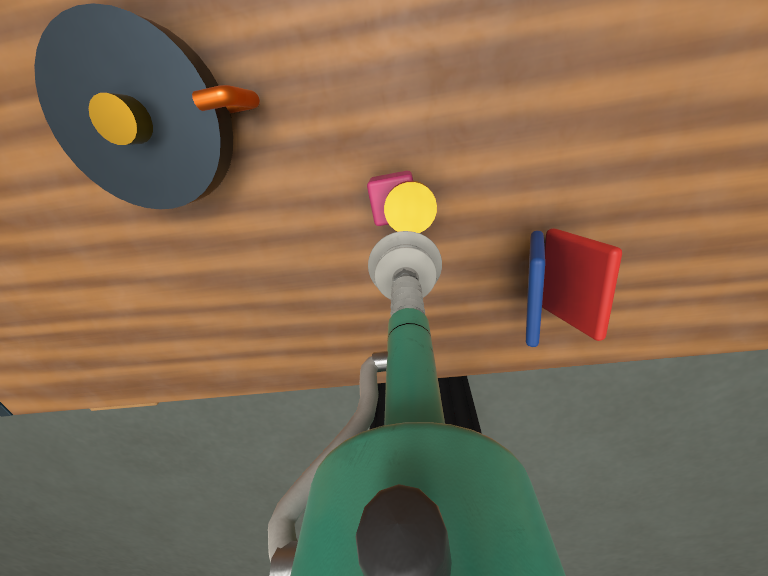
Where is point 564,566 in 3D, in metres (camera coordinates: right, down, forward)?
(1.375, 2.121, 2.373)

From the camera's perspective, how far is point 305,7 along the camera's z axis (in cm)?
29.7

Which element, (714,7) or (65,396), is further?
(65,396)

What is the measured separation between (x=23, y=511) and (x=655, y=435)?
14.393 feet

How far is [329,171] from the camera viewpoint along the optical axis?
1.198 ft

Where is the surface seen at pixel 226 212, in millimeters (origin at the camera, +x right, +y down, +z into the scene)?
(-199, -96, 394)

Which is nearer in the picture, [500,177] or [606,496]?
[500,177]

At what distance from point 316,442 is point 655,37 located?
2.03 metres

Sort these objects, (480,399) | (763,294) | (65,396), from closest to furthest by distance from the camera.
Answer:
(763,294) → (65,396) → (480,399)

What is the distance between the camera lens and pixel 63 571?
113.31 inches

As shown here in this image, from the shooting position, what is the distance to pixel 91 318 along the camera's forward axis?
0.48m

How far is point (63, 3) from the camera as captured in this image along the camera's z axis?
1.000ft

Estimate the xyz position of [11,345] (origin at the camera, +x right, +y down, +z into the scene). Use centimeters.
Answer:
(-62.0, 9.6, 51.8)

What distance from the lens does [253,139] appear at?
353mm

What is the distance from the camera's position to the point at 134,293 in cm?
45.8

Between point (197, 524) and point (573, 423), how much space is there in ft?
8.96

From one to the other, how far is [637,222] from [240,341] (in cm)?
56.7

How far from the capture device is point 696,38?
29.3 cm

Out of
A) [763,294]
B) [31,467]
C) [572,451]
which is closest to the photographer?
[763,294]

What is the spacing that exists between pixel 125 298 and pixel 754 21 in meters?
0.79

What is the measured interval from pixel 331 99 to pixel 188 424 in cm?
209.6

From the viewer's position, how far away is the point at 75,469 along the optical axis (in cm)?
209.5
